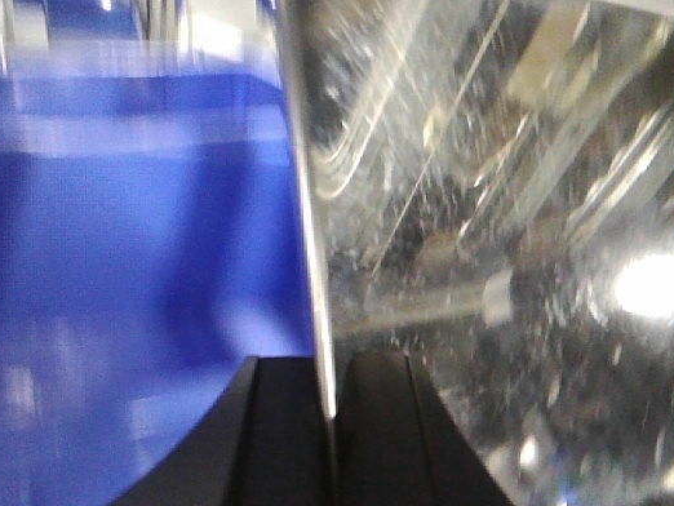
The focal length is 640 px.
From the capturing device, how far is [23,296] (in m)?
0.493

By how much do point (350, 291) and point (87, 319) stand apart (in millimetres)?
393

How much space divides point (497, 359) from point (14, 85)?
0.496 m

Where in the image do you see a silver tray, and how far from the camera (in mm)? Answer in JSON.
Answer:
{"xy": [504, 251], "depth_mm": 240}

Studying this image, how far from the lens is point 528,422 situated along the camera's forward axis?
194mm

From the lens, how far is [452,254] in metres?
0.228

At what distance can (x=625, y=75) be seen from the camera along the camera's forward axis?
303mm

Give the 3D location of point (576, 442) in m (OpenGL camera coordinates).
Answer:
(0.073, -0.057, -0.200)

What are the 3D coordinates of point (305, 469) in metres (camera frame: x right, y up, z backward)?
(-0.004, -0.027, -0.080)

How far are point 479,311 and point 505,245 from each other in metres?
0.040

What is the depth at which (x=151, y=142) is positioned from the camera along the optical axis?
476mm

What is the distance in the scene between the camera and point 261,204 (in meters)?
0.528

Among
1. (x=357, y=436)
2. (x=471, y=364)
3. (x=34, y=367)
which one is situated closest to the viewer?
(x=357, y=436)

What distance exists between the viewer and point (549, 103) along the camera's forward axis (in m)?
0.276

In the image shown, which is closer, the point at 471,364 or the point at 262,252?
the point at 471,364

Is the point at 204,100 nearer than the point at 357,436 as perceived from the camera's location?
No

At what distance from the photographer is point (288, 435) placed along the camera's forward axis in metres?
0.086

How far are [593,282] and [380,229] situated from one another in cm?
8.8
